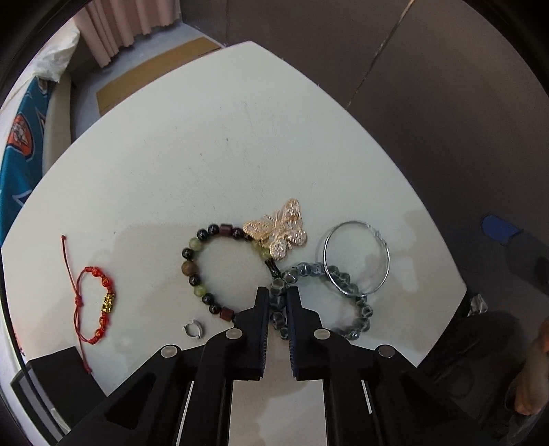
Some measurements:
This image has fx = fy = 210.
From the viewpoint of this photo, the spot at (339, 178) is 15 cm away.
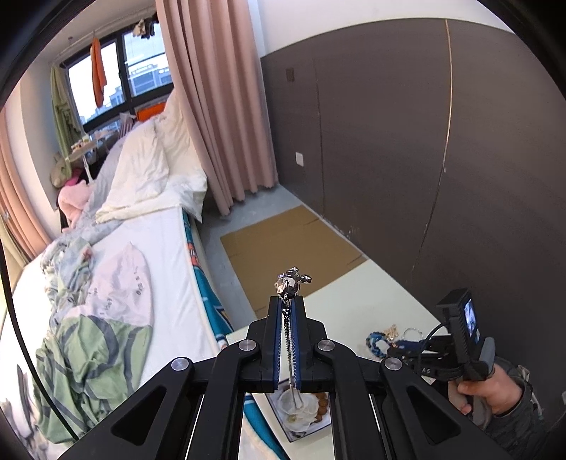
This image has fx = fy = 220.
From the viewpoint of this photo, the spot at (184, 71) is 94 cm away.
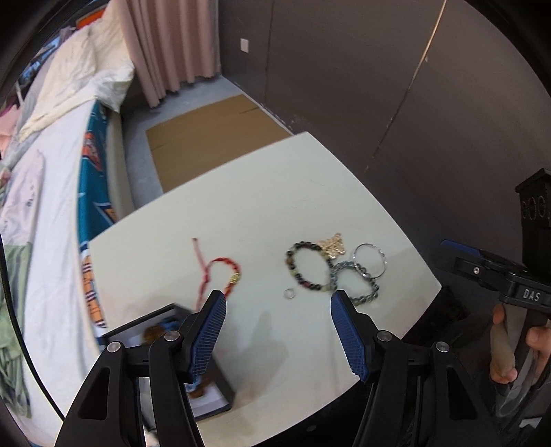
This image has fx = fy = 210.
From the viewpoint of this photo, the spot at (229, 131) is 100 cm away.
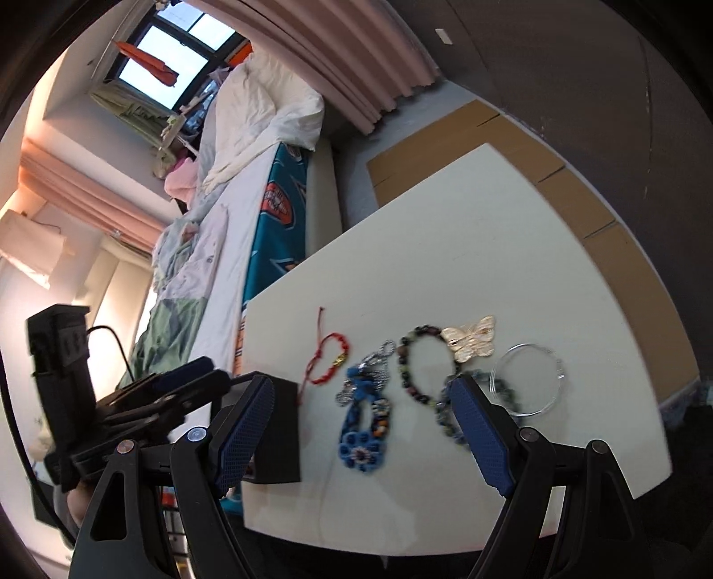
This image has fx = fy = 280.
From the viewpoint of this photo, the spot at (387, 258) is 29 cm away.
